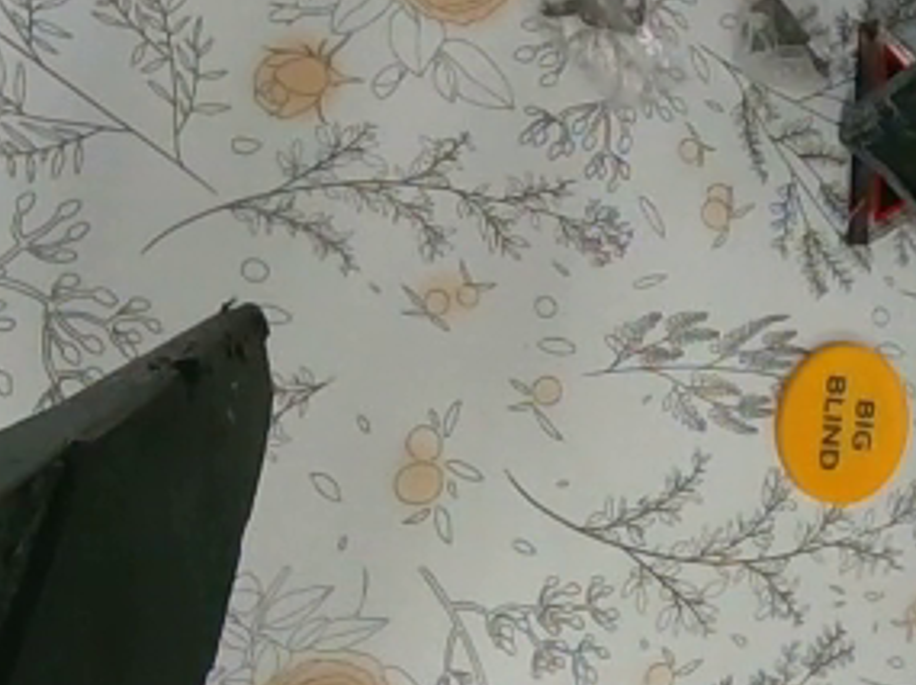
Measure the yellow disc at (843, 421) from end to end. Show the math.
True span ≈ 4.8 cm
Edges: (843, 345), (843, 503)
Span in pixels = 503 - 345 = 158 px
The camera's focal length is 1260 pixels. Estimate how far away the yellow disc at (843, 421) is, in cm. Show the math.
Depth = focal length · true span / span in pixels = 1260 · 4.8 / 158 = 38.3 cm
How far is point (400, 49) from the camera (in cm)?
32.7
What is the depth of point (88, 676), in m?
0.097
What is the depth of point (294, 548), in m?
0.308
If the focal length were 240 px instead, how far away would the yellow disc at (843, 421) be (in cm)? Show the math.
Depth = focal length · true span / span in pixels = 240 · 4.8 / 158 = 7.3 cm
